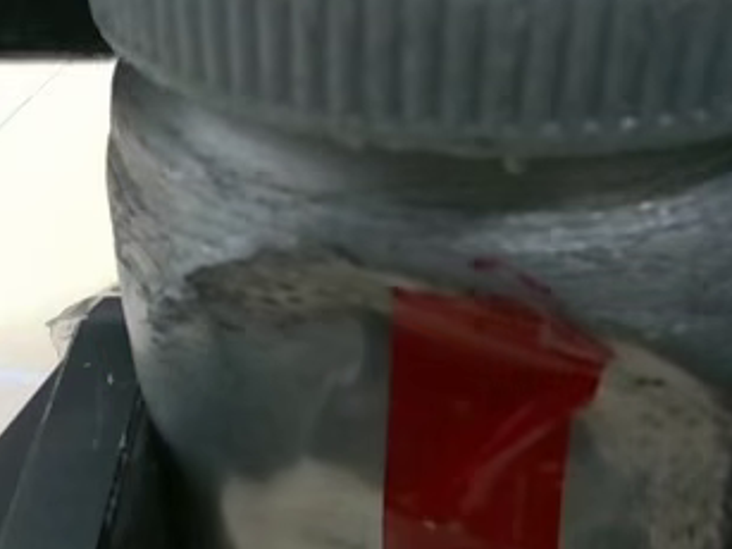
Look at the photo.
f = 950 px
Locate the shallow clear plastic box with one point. No shallow clear plastic box visible.
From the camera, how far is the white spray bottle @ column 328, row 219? White spray bottle not found.
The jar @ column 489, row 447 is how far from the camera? ~0.06 meters.
